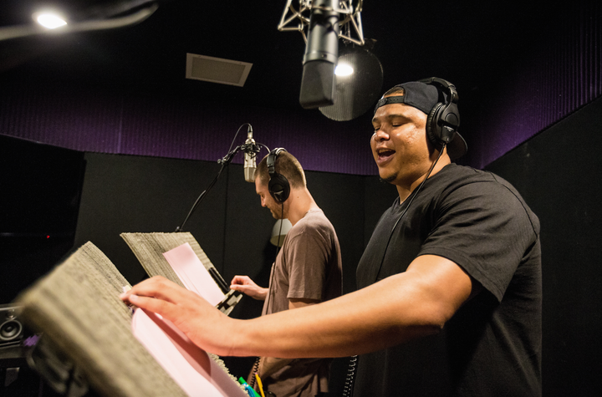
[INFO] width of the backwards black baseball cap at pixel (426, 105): 18 centimetres.
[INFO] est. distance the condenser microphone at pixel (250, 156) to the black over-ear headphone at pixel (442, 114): 69 centimetres.
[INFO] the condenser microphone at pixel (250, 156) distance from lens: 132 centimetres.
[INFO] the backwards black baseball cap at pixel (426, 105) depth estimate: 87 centimetres.
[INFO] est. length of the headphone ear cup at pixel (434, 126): 10 centimetres.
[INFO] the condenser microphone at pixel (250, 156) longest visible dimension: 20 centimetres.
